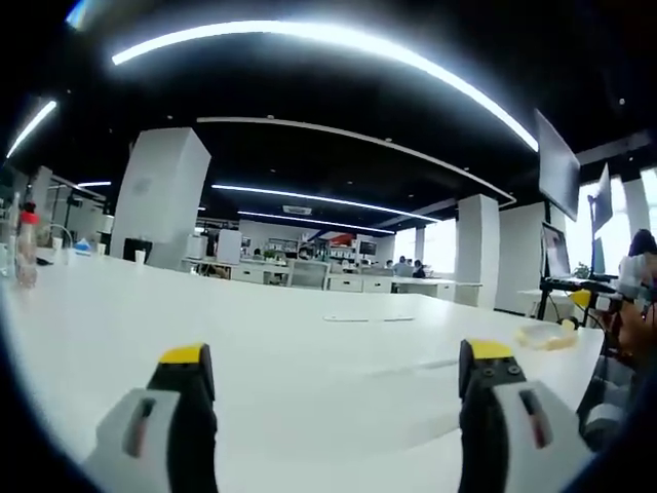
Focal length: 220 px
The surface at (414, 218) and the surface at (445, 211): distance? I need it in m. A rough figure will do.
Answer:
0.9 m.
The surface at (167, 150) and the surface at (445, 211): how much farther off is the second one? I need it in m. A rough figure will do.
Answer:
3.0 m.
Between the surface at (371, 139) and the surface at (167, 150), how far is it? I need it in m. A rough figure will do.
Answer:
3.0 m.
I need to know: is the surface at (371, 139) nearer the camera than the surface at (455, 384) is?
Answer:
No.
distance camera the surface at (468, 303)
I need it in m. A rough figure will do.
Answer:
3.6 m.
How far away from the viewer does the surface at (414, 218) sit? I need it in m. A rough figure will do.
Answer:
5.6 m.
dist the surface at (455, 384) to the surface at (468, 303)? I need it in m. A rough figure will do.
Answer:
4.3 m.
